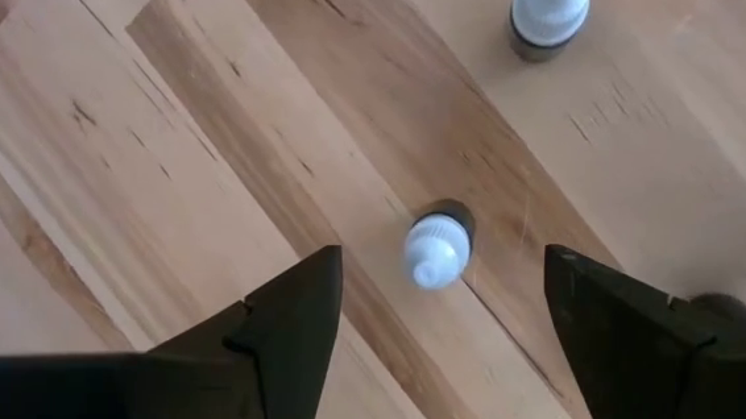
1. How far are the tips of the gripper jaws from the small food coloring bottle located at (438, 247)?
0.5 cm
